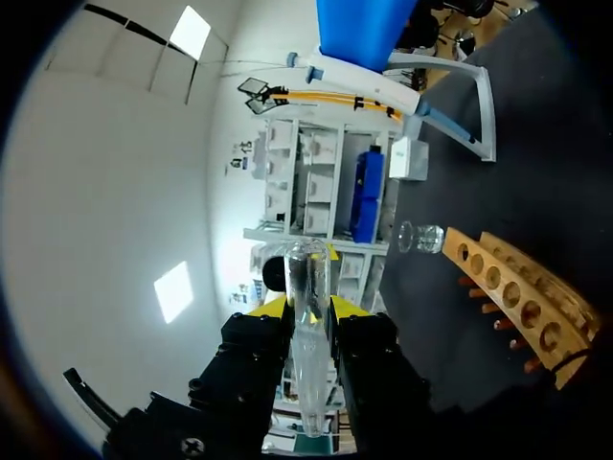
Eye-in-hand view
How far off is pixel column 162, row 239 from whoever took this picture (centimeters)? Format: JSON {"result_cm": 174.8}
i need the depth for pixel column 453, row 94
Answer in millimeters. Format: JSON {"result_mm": 276}
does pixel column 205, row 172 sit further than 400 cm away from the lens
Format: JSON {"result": false}
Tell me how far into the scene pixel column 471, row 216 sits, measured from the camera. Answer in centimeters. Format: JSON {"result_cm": 25.9}
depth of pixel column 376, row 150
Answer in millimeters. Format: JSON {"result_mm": 1759}
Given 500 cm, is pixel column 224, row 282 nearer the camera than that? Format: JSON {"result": true}
